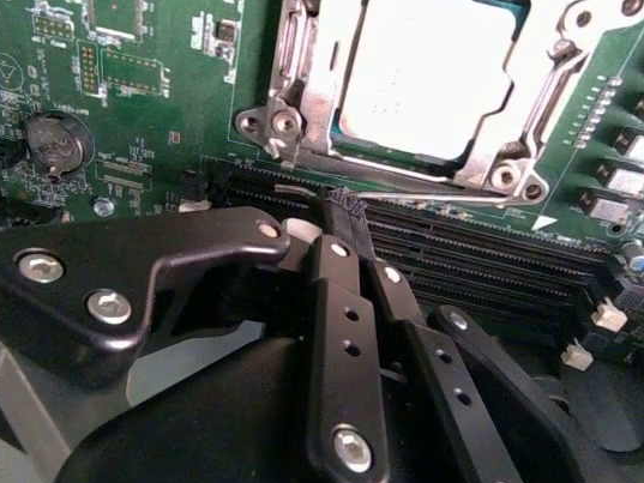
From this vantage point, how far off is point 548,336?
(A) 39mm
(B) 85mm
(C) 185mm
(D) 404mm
C
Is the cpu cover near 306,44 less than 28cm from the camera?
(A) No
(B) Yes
B
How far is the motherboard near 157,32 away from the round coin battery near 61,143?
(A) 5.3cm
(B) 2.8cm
A
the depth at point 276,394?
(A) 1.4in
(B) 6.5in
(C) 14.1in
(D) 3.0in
D
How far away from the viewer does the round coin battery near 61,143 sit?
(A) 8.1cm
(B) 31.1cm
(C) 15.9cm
C
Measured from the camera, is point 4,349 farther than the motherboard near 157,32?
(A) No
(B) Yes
A
